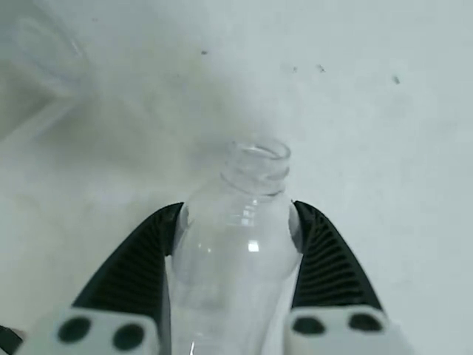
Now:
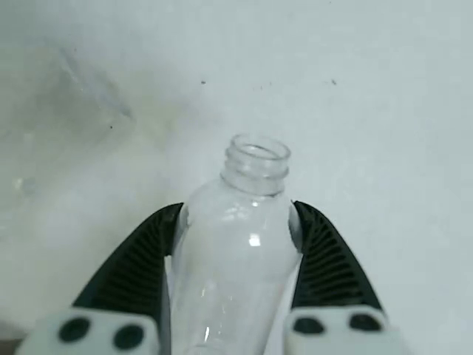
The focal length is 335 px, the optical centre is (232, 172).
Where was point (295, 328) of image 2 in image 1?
on the gripper
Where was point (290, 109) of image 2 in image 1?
[318, 119]
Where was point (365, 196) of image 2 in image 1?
[394, 244]
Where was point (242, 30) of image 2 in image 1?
out of view
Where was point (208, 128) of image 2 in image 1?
[199, 126]
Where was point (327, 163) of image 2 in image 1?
[353, 196]
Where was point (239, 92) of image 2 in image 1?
[249, 83]
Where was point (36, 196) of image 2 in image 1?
out of view
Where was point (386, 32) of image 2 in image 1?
out of view
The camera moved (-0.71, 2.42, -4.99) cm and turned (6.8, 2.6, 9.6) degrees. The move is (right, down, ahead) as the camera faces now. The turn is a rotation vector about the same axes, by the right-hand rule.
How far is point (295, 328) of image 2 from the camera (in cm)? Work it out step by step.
In image 1: it moves with the camera, so can't triangulate
Depth ≈ 7.6 cm
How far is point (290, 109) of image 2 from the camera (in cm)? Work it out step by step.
In image 1: (318, 119)
Lens distortion: small
Without the rotation = (318, 119) rotated by (-6.8, -2.6, -9.6) degrees = (294, 147)
Parallax in y = 147 - 109 = 38 px
Pixels from centre = 147 - 172 = -25 px
Depth = (focal length · move down - pixels from centre · move ahead) / parallax = (335 · 2.42 - (-25) · (-4.99)) / 38 = (810.7 - 124.75) / 38 = 685.95 / 38 = 18.1 cm
